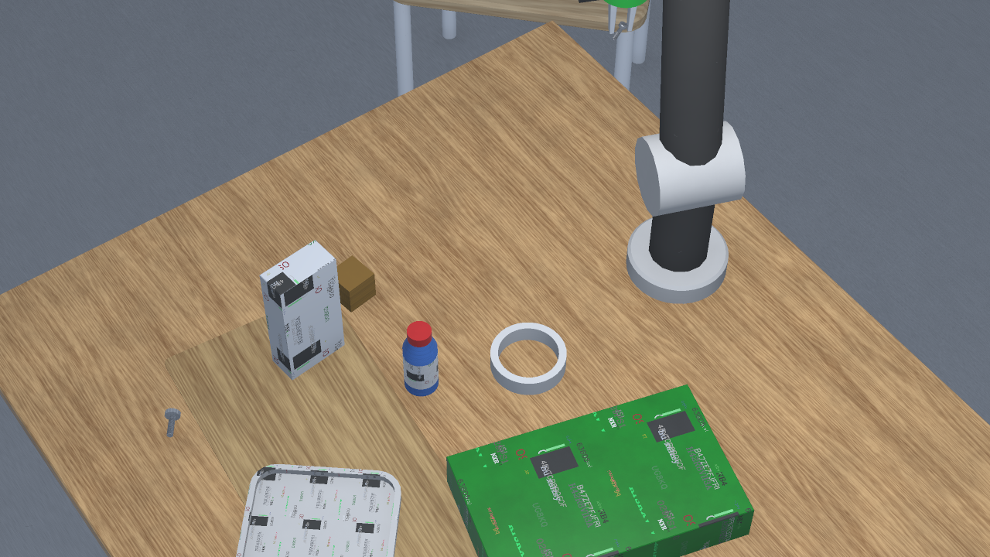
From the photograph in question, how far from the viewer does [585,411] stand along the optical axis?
2149mm

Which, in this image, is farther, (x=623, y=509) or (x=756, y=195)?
(x=756, y=195)

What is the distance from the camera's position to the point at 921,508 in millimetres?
2064

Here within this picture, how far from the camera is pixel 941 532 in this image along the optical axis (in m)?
2.044

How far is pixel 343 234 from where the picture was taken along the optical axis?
2325mm

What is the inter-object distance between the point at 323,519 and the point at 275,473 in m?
0.087

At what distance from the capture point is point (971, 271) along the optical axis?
3.121m

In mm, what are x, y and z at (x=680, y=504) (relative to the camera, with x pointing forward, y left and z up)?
(1999, -212, -259)

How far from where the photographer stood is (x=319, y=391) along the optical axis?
216.2 cm

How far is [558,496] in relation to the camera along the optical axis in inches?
78.92

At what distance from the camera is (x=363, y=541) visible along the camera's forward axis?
2025 millimetres

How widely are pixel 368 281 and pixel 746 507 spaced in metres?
0.566

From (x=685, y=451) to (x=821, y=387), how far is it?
0.234 m

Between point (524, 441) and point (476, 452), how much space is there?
0.058 m

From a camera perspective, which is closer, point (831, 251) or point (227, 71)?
point (831, 251)

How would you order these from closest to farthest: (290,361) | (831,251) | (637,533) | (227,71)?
(637,533), (290,361), (831,251), (227,71)

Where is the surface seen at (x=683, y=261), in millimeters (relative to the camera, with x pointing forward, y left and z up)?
(2227, -240, 22)
